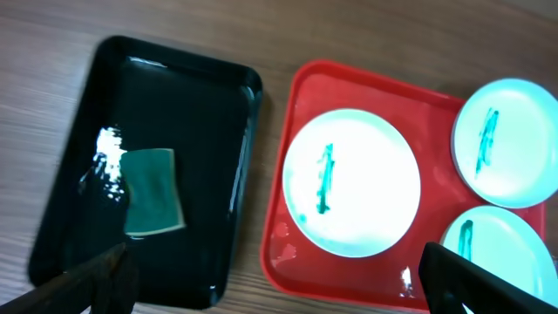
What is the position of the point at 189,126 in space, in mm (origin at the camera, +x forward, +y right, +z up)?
(346, -110, 39)

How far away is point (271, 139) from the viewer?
0.365m

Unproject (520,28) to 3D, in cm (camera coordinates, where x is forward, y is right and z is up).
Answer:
(48.0, 41.2, 22.2)

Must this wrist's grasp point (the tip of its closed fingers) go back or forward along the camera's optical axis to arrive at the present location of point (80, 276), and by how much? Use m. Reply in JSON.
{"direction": "back", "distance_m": 0.023}

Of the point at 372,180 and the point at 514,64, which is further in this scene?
the point at 514,64

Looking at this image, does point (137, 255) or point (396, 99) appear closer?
point (137, 255)

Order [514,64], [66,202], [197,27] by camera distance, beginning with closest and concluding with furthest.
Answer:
1. [66,202]
2. [197,27]
3. [514,64]

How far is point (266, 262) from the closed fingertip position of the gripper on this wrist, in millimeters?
257

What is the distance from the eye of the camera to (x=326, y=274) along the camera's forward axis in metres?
0.353

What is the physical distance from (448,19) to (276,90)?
317 mm

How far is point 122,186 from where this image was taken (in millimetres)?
321

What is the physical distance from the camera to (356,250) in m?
0.354

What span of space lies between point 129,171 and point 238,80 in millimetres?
166

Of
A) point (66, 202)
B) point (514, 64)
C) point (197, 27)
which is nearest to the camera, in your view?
point (66, 202)

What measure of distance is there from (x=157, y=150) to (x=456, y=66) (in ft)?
1.487

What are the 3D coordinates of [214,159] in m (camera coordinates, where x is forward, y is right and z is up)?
(0.345, -0.080, -0.002)

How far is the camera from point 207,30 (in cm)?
37.1

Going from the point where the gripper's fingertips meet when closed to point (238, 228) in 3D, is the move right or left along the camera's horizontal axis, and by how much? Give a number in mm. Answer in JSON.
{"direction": "left", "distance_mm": 45}

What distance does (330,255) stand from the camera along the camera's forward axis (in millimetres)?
357

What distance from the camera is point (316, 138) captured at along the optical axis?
372 mm

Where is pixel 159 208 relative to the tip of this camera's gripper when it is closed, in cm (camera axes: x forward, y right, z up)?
(20.4, -12.6, -2.0)

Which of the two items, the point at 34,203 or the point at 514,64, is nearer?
the point at 34,203

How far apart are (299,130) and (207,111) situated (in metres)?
0.119

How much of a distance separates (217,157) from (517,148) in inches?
17.51

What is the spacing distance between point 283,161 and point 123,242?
0.675 feet

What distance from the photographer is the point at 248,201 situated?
347 mm

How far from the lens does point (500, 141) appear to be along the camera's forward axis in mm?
422
